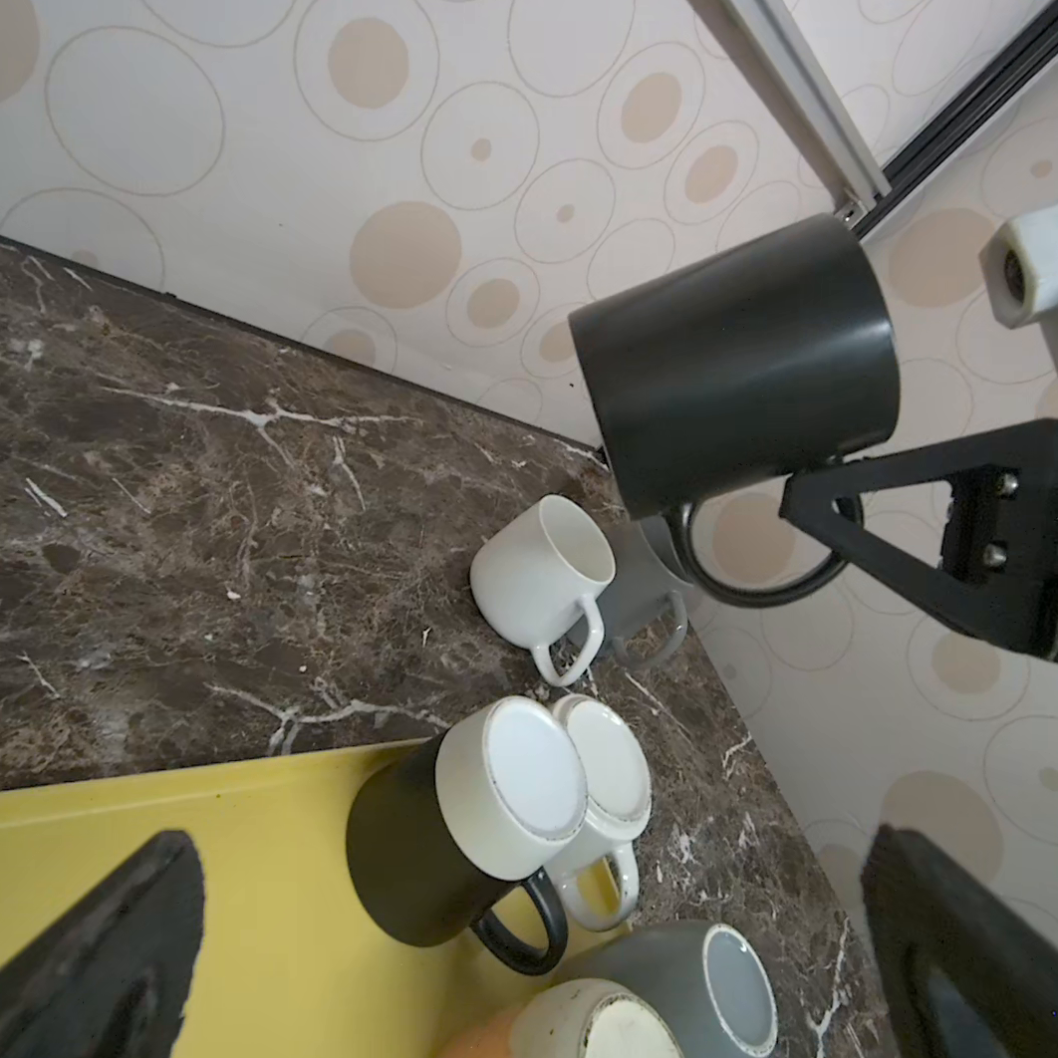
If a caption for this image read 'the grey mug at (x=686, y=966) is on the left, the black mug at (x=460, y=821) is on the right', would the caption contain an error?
Yes
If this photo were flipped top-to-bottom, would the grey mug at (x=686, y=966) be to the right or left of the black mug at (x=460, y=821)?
Right
